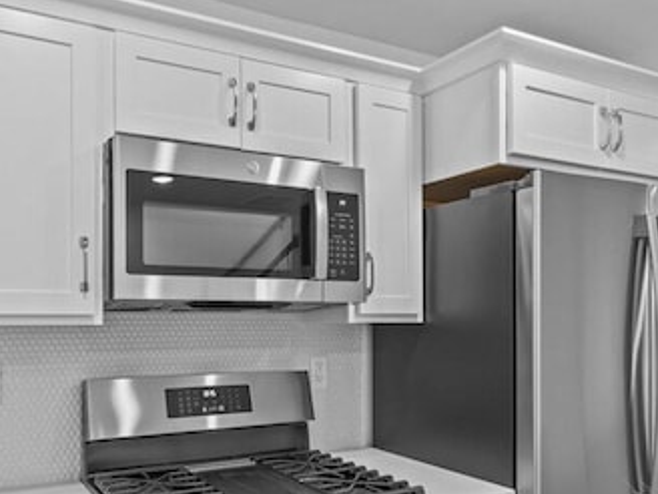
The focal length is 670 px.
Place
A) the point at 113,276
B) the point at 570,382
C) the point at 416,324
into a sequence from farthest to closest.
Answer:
the point at 416,324 > the point at 570,382 > the point at 113,276

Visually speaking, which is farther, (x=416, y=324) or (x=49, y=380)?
(x=416, y=324)

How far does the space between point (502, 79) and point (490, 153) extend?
233 mm

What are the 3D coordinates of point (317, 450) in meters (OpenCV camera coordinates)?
(-0.04, 0.76, 2.45)

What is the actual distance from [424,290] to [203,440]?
926 mm

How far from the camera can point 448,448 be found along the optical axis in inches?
89.3

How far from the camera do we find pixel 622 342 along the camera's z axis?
220cm

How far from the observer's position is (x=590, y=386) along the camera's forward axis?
2112 mm

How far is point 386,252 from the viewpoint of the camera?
2320mm

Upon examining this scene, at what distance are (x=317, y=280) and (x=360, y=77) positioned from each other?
2.36 ft

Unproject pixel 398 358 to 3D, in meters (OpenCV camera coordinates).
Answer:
(0.25, 0.42, 2.51)

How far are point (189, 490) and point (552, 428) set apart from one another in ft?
3.50

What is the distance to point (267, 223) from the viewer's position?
198cm

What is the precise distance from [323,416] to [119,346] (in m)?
0.86

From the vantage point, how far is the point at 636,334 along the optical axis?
2.21m

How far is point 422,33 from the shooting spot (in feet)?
9.10

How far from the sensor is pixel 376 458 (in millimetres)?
2434

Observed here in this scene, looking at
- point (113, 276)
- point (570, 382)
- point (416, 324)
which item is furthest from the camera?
point (416, 324)

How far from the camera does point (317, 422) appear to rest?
2.50m

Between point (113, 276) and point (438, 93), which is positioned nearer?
point (113, 276)

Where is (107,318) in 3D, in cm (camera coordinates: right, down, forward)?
(-71, 23, 205)

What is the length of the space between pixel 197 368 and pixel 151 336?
206 mm

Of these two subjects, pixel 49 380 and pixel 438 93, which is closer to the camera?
pixel 49 380
